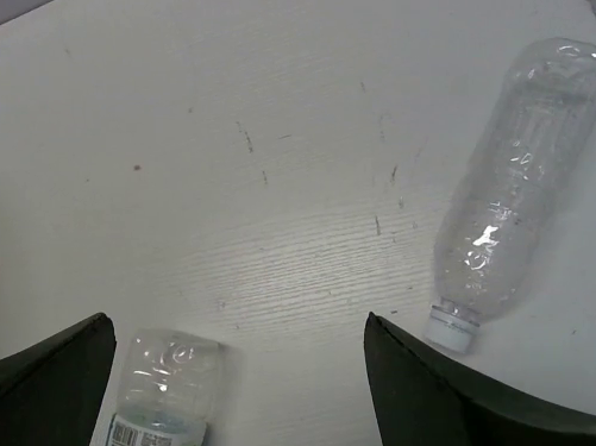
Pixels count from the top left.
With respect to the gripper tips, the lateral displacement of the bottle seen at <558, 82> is 23 cm to the right.
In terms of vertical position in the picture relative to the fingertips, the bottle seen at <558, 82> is further up.
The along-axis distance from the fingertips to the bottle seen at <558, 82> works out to 24 cm.
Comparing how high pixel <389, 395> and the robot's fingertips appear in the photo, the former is lower.
